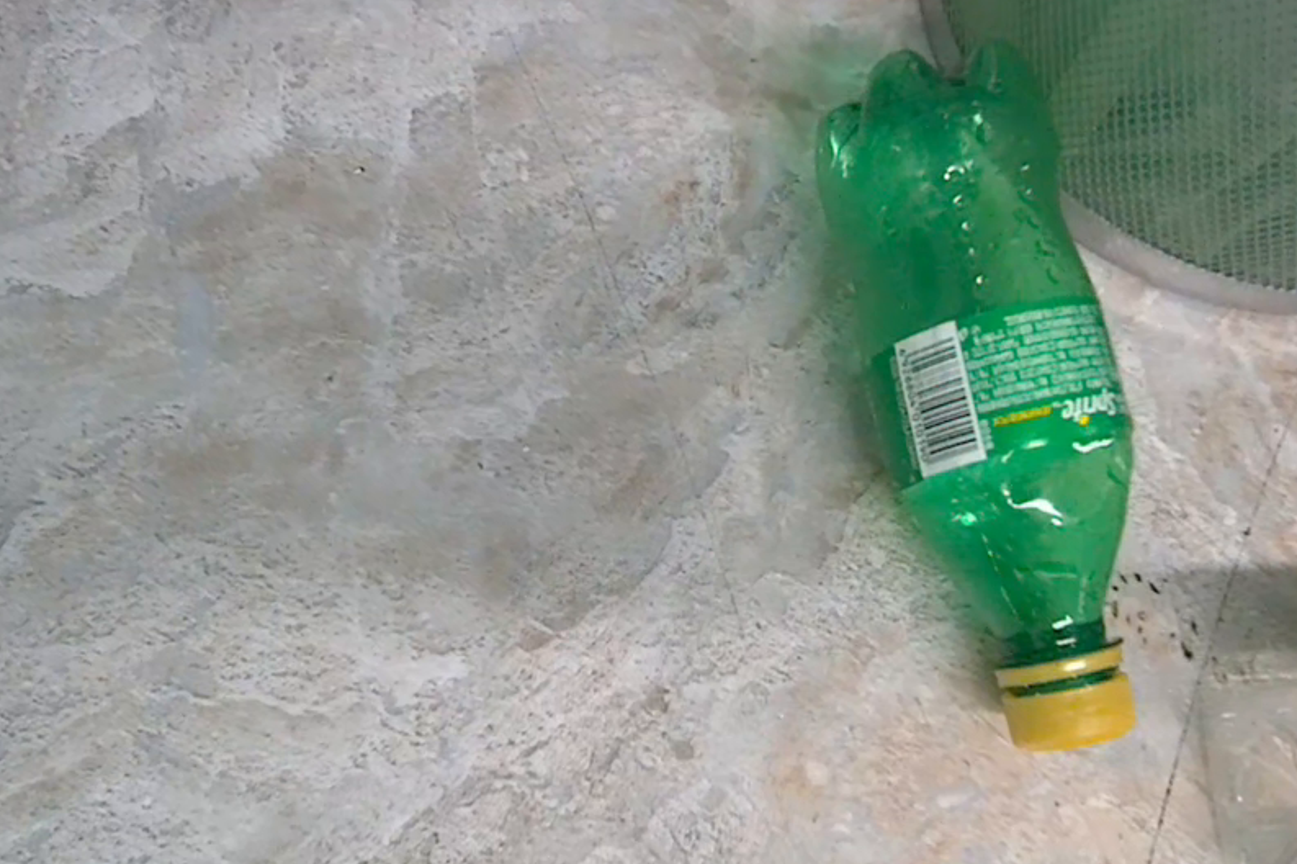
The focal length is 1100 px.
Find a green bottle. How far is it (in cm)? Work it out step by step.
Pixel: (988, 355)
Edge pixels: (908, 53), (1087, 745)
Size in the image = √((1087 - 908)² + (745 - 53)²) = 715 px
Physical size ≈ 16.0 cm
Depth = focal length · physical size / size in the image = 1100 · 16.0 / 715 = 24.6 cm
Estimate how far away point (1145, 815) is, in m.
0.287
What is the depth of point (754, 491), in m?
0.298
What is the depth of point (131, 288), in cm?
29.2
